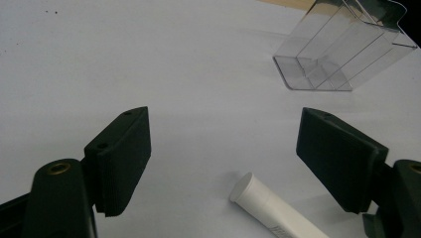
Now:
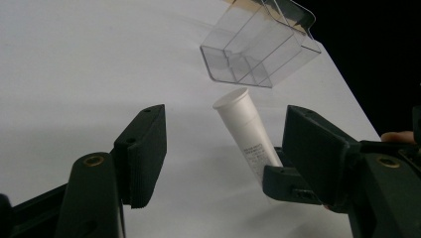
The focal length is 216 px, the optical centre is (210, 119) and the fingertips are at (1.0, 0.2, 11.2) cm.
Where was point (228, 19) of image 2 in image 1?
[304, 26]
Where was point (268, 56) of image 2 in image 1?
[352, 58]
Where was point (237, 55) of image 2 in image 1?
[315, 61]
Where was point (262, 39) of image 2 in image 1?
[345, 42]
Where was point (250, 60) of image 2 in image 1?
[329, 66]
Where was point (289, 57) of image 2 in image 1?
[376, 56]
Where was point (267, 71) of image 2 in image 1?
[346, 75]
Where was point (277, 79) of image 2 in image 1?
[358, 82]
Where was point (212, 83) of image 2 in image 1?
[289, 92]
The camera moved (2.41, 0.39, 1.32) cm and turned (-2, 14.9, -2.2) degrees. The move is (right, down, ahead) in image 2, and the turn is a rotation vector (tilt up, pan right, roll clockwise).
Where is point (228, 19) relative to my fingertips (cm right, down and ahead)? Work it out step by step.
In image 1: (304, 26)
Lens distortion: small
With the camera's turn undone = (304, 26) rotated by (2, -14.9, 2.2) degrees = (247, 27)
Shift in x = 247 - 228 = 19 px
Pixels from centre = 247 - 210 = 37 px
Depth = (focal length * move right - pixels from centre * move ahead) / shift = (216 * 2.41 - 37 * 1.32) / 19 = (520.56 - 48.84) / 19 = 471.72 / 19 = 24.8 cm
Right of the camera = (x - centre x) * depth / focal length = (228 - 210) * 24.8 / 216 = 2.1 cm
Down from the camera = (y - centre y) * depth / focal length = (19 - 119) * 24.8 / 216 = -11.5 cm
Offset = (right, down, depth) - fingertips = (2.1, -11.5, 24.8) - (1.0, 0.2, 11.2) = (1.1, -11.7, 13.6) cm
Between the fingers? no
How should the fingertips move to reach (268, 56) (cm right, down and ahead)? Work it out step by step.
In image 1: (352, 58)
Lens distortion: small
With the camera's turn undone = (352, 58) rotated by (2, -14.9, 2.2) degrees = (285, 62)
Shift in x = 285 - 268 = 17 px
Pixels from centre = 285 - 210 = 75 px
Depth = (focal length * move right - pixels from centre * move ahead) / shift = (216 * 2.41 - 75 * 1.32) / 17 = (520.56 - 99) / 17 = 421.56 / 17 = 24.8 cm
Right of the camera = (x - centre x) * depth / focal length = (268 - 210) * 24.8 / 216 = 6.7 cm
Down from the camera = (y - centre y) * depth / focal length = (56 - 119) * 24.8 / 216 = -7.2 cm
Offset = (right, down, depth) - fingertips = (6.7, -7.2, 24.8) - (1.0, 0.2, 11.2) = (5.7, -7.4, 13.6) cm
Between the fingers? no
